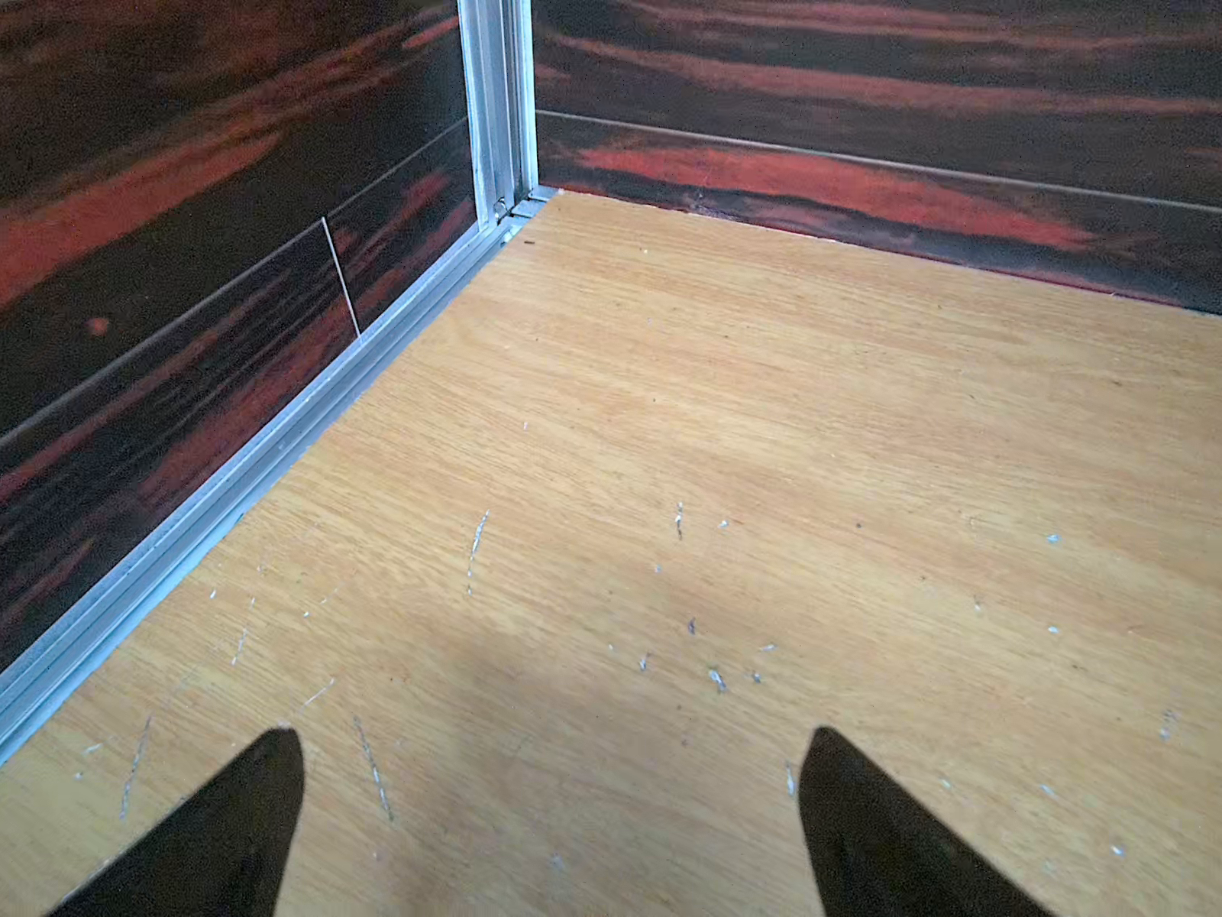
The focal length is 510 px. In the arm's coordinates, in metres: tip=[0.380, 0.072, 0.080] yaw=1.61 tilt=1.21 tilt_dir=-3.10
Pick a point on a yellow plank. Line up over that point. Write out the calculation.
Yellow plank: pixel (881, 418)
Spot straight below the gripper: (540, 833)
Error right in the picture ≈ 0.166 m
Error up in the picture ≈ 0.157 m
Picture right, in the arm's axes = (cos(yaw), sin(yaw)) = (cos(1.61), sin(1.61)) = (-0.039, 0.999)
Picture up, in the arm's axes = (-sin(yaw), cos(yaw)) = (-0.999, -0.039)
Move = error right · picture right + error up · picture up = 0.166 · (-0.039, 0.999) + 0.157 · (-0.999, -0.039) = (-0.163, 0.160) m
Target = tip + move = (0.380, 0.072) + (-0.163, 0.160) = (0.217, 0.232) m
Length of the move = √((-0.163)² + 0.160²) = 0.228 m
Lined up before moving (within 0.02 m)? 0.228 ≥ 0.02, so no
